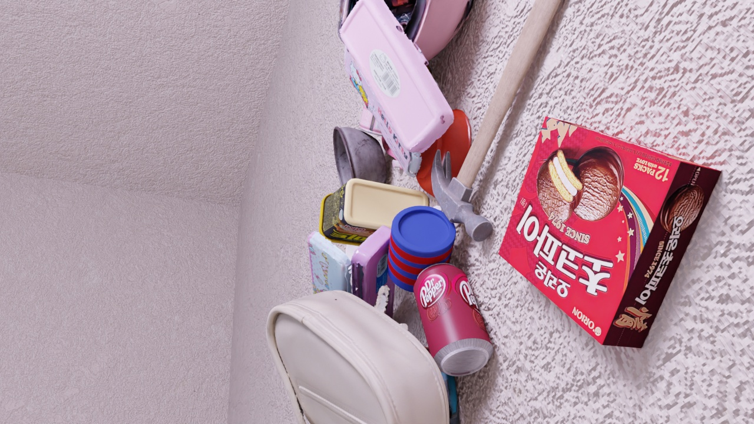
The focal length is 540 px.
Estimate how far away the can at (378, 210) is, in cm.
77.0
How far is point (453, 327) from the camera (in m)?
0.55
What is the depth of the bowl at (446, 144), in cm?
71.4
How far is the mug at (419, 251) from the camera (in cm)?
66.0
